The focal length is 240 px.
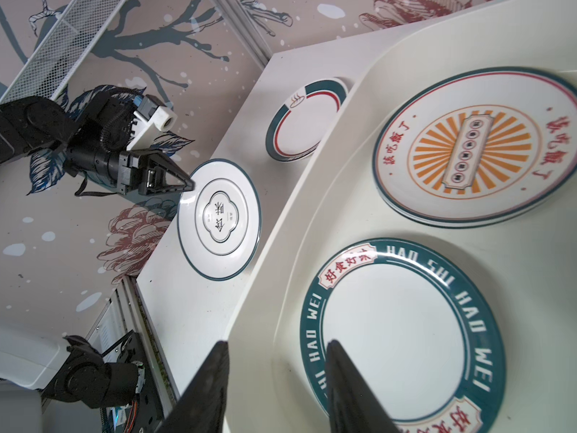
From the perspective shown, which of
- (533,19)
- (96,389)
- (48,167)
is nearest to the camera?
(533,19)

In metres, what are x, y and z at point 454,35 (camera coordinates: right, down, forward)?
(0.182, -0.187, 0.275)

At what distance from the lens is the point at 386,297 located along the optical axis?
0.872 feet

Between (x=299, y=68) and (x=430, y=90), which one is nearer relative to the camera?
(x=430, y=90)

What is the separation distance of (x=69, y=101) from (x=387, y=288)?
69.1 cm

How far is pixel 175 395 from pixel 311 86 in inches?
23.26

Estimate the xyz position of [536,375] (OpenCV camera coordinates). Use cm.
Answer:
(18.8, 11.2, 19.6)

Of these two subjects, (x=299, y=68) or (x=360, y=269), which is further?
(x=299, y=68)

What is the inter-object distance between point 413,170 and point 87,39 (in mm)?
629

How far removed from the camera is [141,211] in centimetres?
65.4

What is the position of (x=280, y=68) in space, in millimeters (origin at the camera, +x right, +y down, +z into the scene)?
(-21, -363, 629)

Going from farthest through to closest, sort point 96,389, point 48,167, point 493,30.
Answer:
point 48,167 → point 96,389 → point 493,30

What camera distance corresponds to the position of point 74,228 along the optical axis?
0.568 meters

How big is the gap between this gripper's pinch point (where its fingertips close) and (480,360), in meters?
0.200

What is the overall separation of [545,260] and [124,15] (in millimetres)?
789

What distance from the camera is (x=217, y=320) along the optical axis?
0.406 m

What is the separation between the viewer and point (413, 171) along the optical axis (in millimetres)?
295

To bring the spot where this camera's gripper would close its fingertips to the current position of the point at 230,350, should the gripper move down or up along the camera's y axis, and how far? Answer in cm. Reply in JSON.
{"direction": "down", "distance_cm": 8.5}

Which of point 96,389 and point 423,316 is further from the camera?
point 96,389

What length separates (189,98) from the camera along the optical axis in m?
0.647

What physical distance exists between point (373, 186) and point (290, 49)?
1.706 ft

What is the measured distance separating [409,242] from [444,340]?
87 millimetres

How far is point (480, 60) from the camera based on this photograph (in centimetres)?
28.1

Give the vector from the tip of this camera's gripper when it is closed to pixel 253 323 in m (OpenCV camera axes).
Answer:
(-0.035, 0.066, 0.186)

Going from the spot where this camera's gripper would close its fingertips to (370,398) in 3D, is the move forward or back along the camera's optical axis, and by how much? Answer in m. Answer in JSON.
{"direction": "back", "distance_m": 0.027}

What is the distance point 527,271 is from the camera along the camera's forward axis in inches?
8.69

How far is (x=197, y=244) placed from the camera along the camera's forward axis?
40.2 cm
